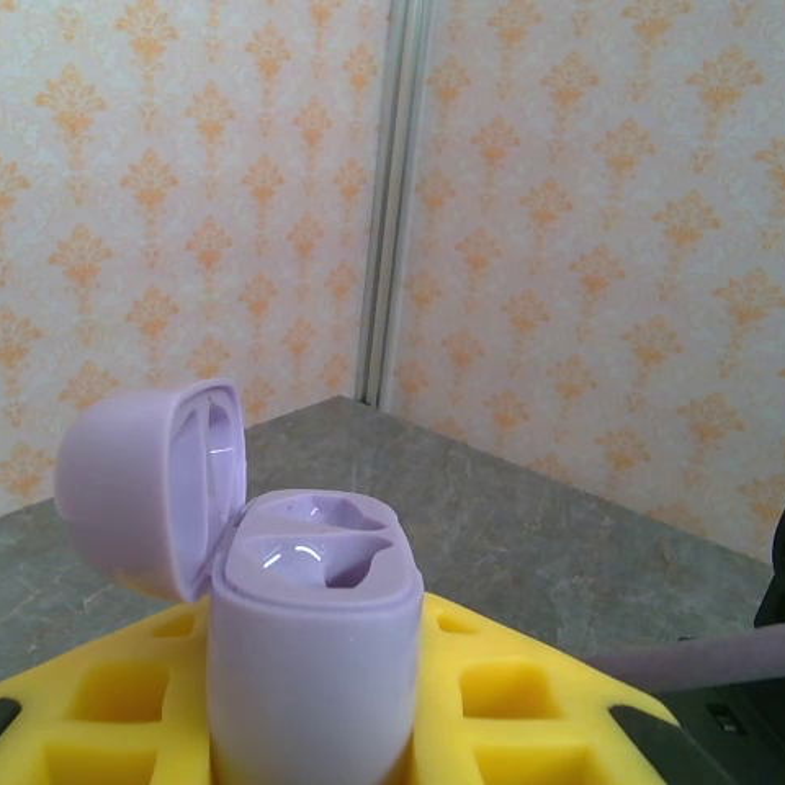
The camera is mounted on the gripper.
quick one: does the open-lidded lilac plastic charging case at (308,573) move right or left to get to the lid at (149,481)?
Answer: left
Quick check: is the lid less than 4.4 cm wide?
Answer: yes
